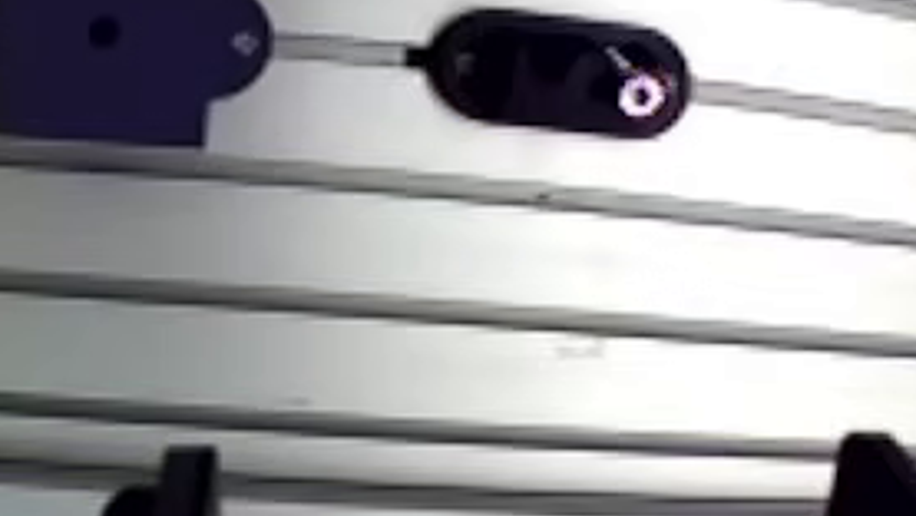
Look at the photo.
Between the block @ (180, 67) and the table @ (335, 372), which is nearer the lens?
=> The block.
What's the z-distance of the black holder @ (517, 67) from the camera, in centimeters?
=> Approx. 47.9 cm.
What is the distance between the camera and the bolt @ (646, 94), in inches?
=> Approx. 17.7 in.
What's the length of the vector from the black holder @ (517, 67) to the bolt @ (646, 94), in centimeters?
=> Approx. 5.5 cm.
